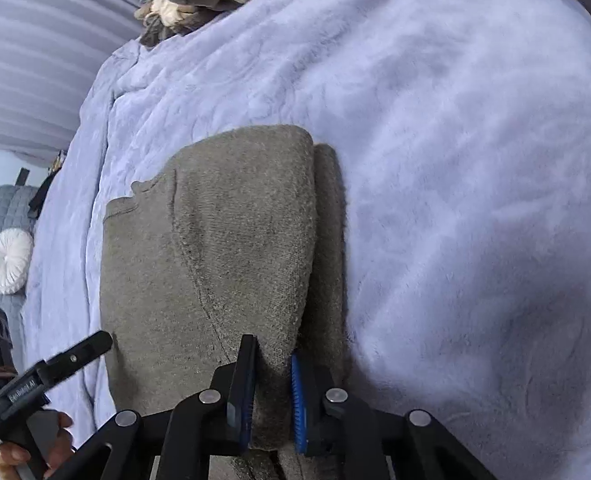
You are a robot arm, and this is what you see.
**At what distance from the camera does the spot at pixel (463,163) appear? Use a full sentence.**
In camera coordinates, the spot at pixel (463,163) has a depth of 3.8 inches.

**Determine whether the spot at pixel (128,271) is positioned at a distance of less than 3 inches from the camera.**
no

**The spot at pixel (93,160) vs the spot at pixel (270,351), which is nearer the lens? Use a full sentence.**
In the comparison between the spot at pixel (93,160) and the spot at pixel (270,351), the closer to the camera is the spot at pixel (270,351).

